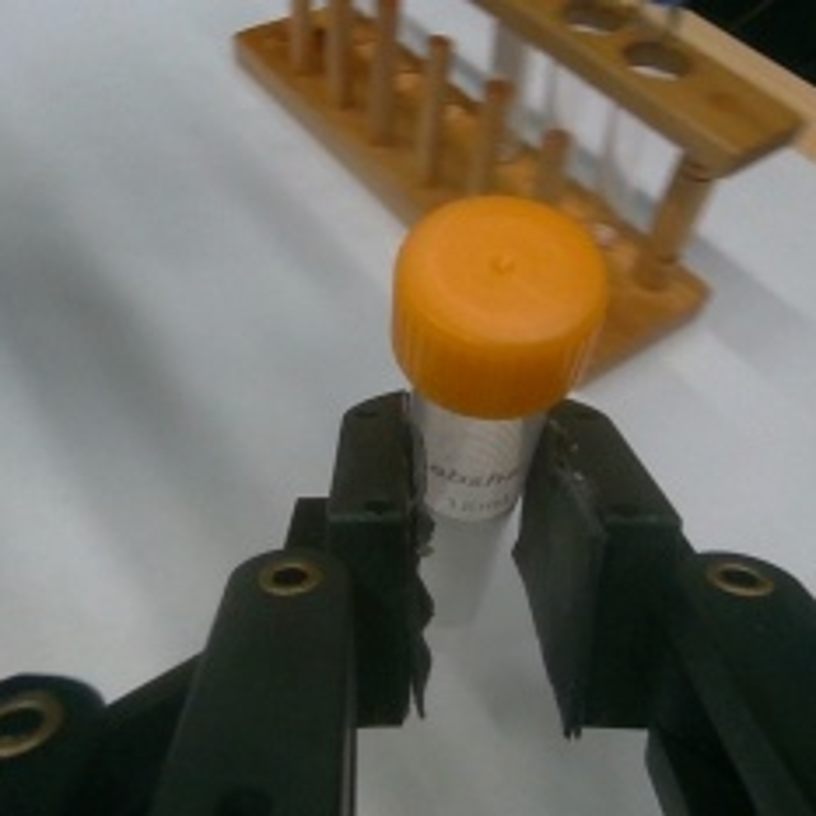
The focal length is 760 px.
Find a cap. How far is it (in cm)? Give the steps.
Position in the image: (502, 271)
Opposite edges: (500, 197), (500, 415)
Size in pixels = 415 - 197 = 218 px
Physical size ≈ 1.8 cm
Depth = focal length × physical size / size in pixels = 760 × 1.8 / 218 = 6.3 cm
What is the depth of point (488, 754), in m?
0.194
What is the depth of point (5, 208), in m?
0.299
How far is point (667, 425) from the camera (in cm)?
26.1
